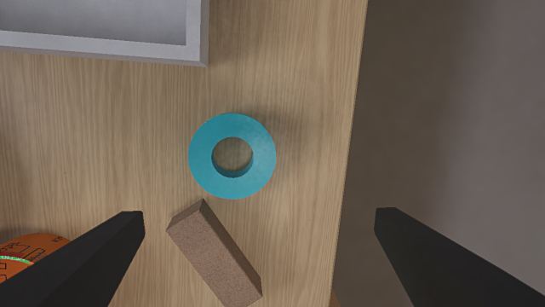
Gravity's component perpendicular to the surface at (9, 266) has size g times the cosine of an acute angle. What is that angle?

0°.

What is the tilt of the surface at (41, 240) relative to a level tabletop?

83°.

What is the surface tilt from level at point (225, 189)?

0°.

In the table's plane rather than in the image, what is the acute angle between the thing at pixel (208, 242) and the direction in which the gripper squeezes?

58°.

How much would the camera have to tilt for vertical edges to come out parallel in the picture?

77°.

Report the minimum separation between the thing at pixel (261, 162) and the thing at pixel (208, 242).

0.013 metres.

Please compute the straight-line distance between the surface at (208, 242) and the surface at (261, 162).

0.074 metres.

